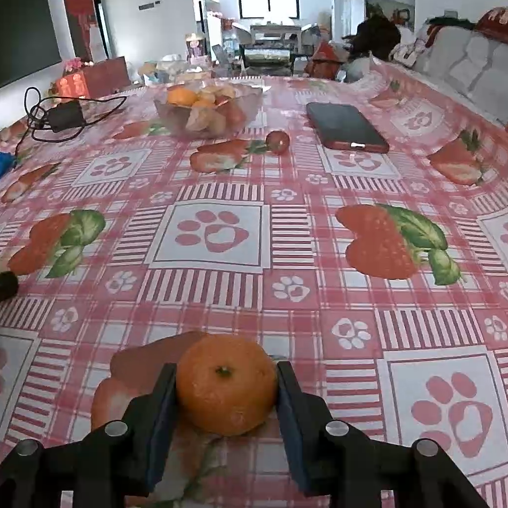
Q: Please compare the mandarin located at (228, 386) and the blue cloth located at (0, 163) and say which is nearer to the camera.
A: mandarin
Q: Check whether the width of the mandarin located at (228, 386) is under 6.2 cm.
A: Yes.
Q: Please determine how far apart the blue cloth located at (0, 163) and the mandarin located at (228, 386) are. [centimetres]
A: 49.0
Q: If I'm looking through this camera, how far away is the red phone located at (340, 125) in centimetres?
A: 30.2
